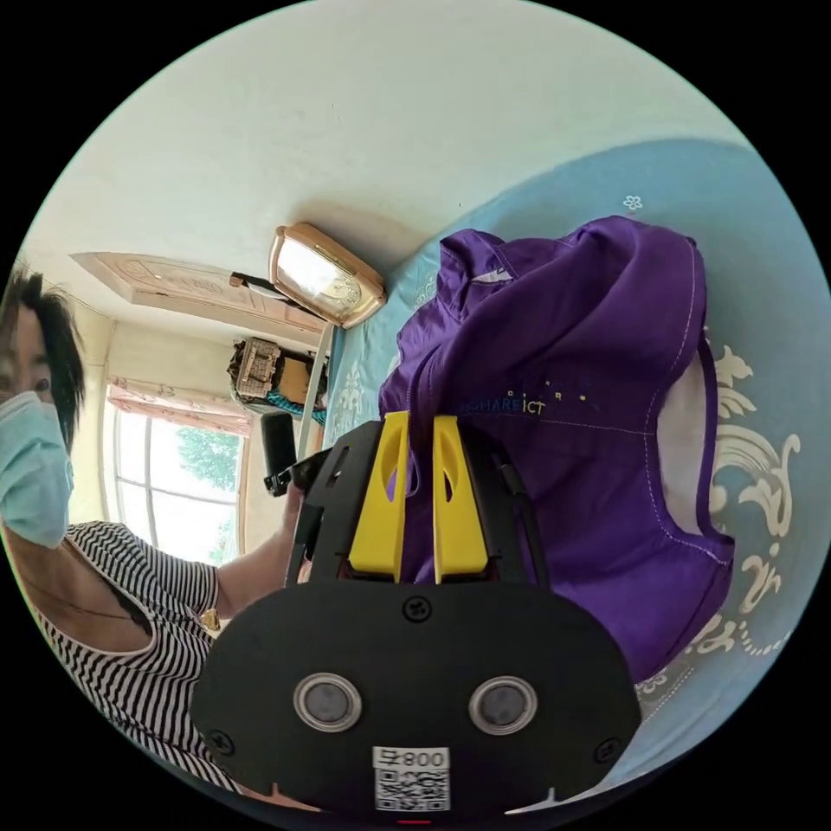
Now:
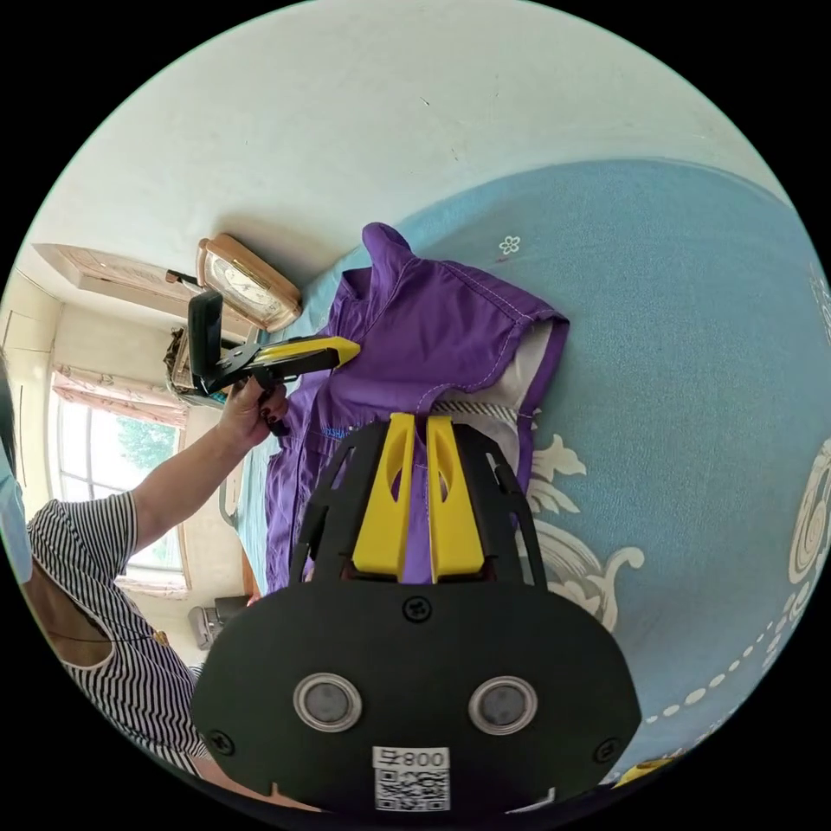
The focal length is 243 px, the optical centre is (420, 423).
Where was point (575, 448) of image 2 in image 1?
[742, 355]
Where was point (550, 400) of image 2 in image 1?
[711, 318]
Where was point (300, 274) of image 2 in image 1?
[385, 261]
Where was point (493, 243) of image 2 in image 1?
[618, 202]
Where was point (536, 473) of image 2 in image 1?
[719, 382]
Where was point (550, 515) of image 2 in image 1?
[738, 417]
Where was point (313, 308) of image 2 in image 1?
[404, 290]
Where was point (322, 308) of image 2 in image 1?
[417, 287]
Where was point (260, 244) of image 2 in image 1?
[341, 231]
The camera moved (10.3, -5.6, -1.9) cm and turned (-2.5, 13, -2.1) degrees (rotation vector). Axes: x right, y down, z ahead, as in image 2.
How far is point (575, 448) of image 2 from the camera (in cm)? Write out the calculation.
Same point in image 1: (742, 355)
Lens distortion: too large to triangulate
Estimated depth ≈ 12.7 cm
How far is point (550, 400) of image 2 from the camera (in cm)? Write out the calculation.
Same point in image 1: (711, 318)
Lens distortion: too large to triangulate
Estimated depth ≈ 14.1 cm
